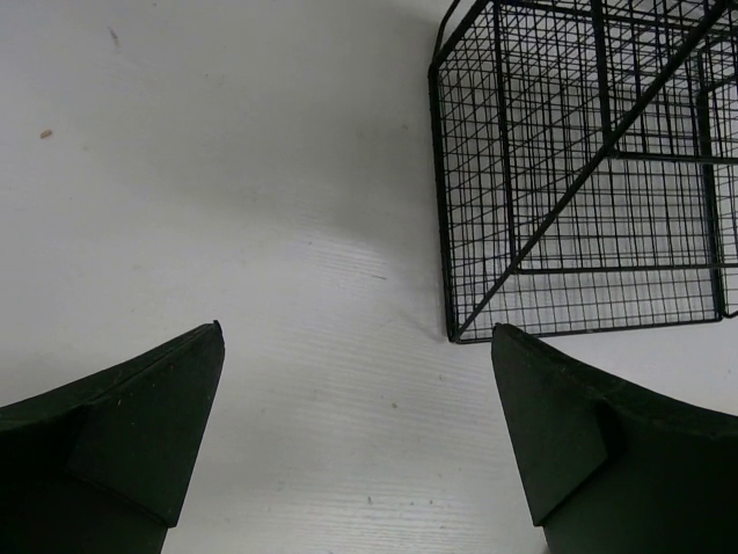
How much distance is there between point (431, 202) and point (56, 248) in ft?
0.777

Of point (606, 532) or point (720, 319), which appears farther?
point (720, 319)

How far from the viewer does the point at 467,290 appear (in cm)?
32.5

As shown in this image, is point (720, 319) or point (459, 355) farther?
point (720, 319)

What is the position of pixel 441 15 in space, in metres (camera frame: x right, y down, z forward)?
(0.054, -0.193, 0.334)

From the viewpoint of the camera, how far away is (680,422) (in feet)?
0.215

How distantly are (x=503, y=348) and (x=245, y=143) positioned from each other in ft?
0.734

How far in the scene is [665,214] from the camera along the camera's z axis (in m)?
0.372

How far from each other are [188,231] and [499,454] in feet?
0.858

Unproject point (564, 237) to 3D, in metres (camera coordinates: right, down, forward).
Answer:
(0.151, -0.031, 0.347)

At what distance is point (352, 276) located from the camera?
305 mm

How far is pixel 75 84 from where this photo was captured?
0.889 ft

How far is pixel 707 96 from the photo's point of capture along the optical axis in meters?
0.388

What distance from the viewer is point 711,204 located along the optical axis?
15.14 inches

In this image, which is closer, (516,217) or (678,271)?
(516,217)

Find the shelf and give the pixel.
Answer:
(578, 173)

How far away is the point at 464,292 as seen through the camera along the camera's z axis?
12.74 inches

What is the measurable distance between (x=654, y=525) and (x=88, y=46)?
0.345 m
